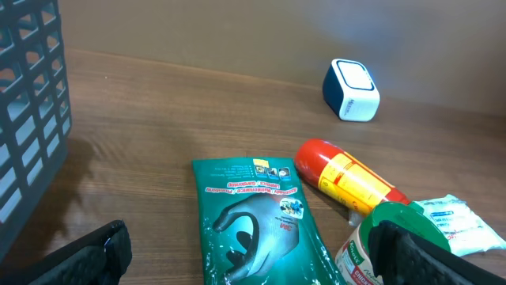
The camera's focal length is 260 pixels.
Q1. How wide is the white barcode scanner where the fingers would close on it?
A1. Close to 12.0 cm.

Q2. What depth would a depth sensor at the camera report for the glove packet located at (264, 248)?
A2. Estimated at 24.5 cm.

